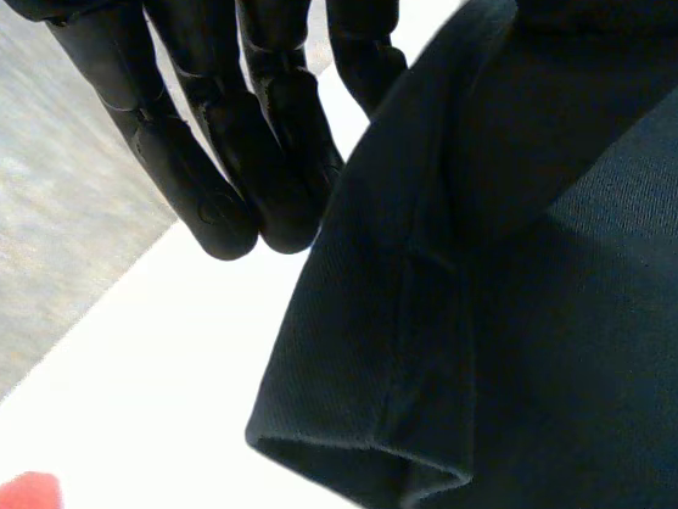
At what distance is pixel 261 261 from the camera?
1.456 ft

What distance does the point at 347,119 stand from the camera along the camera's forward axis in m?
0.587

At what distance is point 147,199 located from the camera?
2.206ft

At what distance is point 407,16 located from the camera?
685 mm

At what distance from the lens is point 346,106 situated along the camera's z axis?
2.028 feet

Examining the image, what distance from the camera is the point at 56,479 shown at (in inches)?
14.88

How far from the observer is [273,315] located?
37.4 cm

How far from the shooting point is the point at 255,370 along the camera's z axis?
338 millimetres
